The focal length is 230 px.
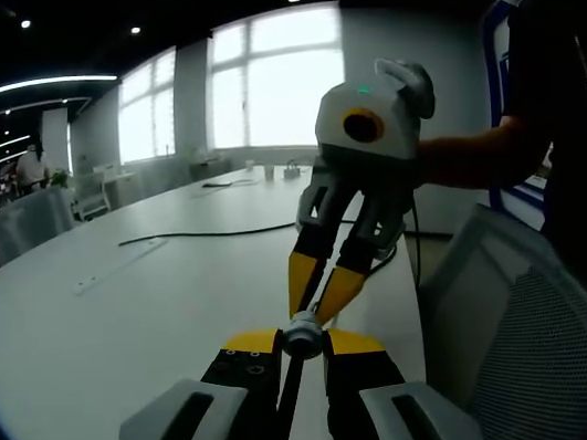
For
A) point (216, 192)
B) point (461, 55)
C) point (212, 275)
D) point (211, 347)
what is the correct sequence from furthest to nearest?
point (461, 55) → point (216, 192) → point (212, 275) → point (211, 347)

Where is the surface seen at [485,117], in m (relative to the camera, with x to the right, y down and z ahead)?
(1.974, -1.079, 1.629)

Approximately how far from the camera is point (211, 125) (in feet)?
9.408

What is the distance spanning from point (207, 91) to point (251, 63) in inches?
28.47

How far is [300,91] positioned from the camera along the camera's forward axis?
7.722 feet

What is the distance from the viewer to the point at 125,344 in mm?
222

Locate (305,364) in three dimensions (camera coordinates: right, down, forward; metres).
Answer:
(0.012, 0.158, 0.222)

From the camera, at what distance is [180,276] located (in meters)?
0.393

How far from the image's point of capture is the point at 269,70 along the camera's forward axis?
237.2 cm

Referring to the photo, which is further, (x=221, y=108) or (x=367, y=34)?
(x=221, y=108)

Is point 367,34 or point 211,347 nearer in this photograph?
point 211,347

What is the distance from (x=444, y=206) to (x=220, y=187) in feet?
7.521

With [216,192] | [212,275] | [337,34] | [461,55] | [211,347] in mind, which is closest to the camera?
[211,347]

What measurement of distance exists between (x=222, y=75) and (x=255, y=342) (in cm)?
331.3

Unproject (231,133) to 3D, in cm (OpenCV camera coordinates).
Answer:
(-80.9, -112.7, 282.4)

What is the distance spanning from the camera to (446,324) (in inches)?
9.63

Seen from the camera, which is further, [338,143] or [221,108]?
[221,108]

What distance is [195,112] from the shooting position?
111.20 inches

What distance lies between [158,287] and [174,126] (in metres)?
3.458

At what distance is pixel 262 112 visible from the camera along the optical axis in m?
2.592

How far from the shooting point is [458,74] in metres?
1.599

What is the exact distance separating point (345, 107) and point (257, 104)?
9.262 ft

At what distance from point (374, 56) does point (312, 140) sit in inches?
47.02
